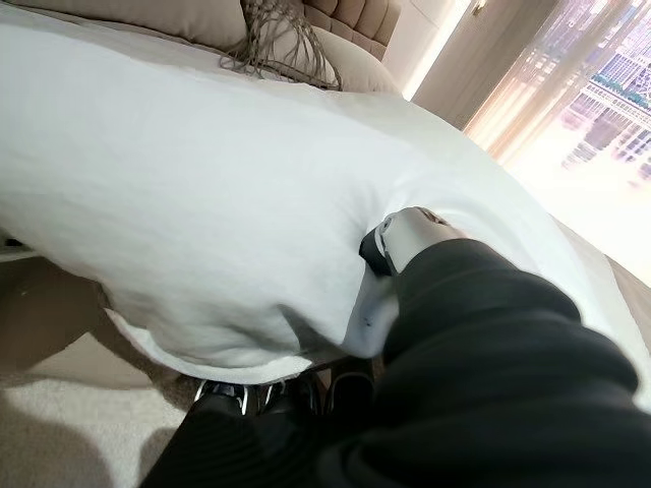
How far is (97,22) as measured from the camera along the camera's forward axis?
605 millimetres

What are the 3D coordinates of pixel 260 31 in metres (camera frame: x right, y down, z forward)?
(-0.177, -0.603, 0.877)

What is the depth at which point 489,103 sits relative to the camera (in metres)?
2.20

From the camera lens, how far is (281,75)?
3.072 feet

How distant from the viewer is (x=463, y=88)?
2177mm

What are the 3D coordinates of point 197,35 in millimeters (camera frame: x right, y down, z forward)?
(-309, -519, 769)

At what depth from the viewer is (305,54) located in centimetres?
97.6

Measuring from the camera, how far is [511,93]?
82.55 inches

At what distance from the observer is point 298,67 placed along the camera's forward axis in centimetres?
96.3

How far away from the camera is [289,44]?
92.8 cm
